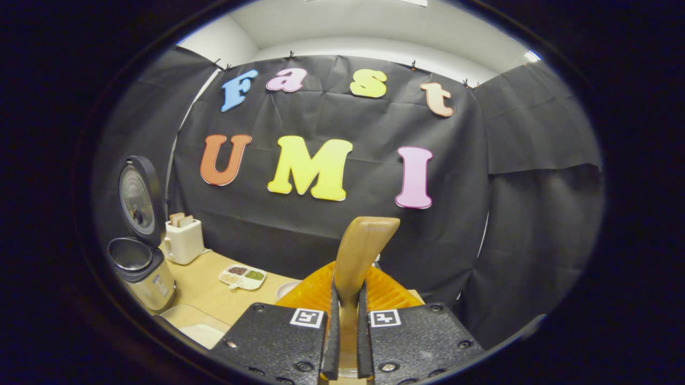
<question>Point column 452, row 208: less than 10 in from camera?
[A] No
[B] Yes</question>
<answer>[A]</answer>
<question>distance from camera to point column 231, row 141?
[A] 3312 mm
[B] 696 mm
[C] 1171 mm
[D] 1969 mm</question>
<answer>[B]</answer>
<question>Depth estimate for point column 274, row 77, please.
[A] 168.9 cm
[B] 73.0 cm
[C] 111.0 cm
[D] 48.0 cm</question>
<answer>[B]</answer>
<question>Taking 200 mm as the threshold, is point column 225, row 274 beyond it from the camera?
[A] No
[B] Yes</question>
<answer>[B]</answer>
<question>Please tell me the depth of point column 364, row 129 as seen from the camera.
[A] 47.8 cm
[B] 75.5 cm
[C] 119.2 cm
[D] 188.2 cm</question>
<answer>[B]</answer>
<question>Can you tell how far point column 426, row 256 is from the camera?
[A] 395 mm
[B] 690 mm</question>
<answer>[B]</answer>
